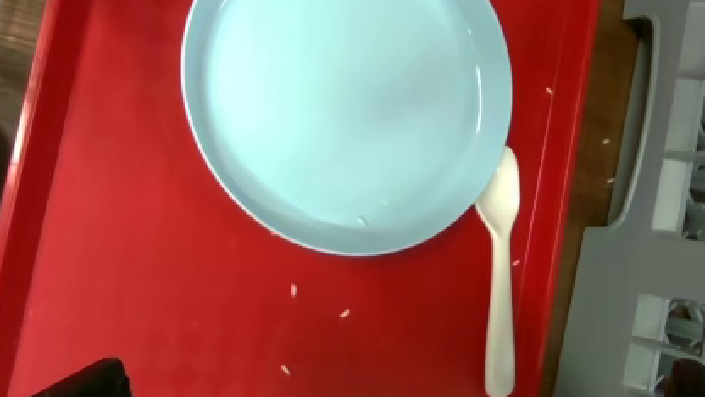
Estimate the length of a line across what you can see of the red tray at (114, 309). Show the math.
True size ≈ 29.7 cm
Edges: (21, 142), (561, 228)
Size in pixels = √((561 − 21)² + (228 − 142)²) = 547 px
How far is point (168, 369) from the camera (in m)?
0.27
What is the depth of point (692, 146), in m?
0.33
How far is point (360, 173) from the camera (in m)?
0.31
